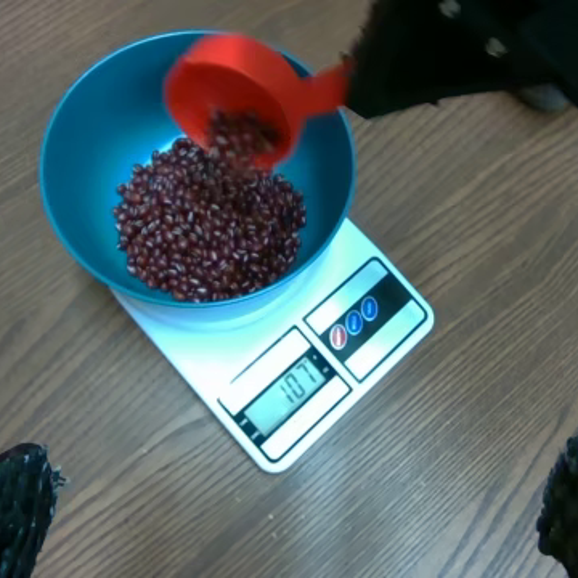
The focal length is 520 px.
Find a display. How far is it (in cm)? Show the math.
Position in the image: (301, 379)
Opposite edges: (255, 424), (316, 367)
Size in pixels = √((316 − 255)² + (424 − 367)²) = 83 px
Physical size ≈ 5.1 cm
Distance = focal length × physical size ÷ size in pixels = 520 × 5.1 ÷ 83 = 32.0 cm
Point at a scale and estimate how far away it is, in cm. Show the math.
Position in the image: (280, 355)
Opposite edges: (192, 388), (365, 236)
Size in pixels = √((365 − 192)² + (388 − 236)²) = 230 px
Physical size ≈ 15.1 cm
Distance = focal length × physical size ÷ size in pixels = 520 × 15.1 ÷ 230 = 34.1 cm
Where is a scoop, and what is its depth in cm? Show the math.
Position in the image: (233, 77)
Opposite edges: (165, 80), (312, 116)
Size in pixels = √((312 − 165)² + (116 − 80)²) = 151 px
Physical size ≈ 7.0 cm
Distance = focal length × physical size ÷ size in pixels = 520 × 7.0 ÷ 151 = 24.1 cm
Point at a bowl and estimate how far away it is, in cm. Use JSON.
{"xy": [111, 126], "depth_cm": 31.5}
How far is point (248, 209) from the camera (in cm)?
33.0
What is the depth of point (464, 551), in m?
0.323
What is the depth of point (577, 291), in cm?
38.5
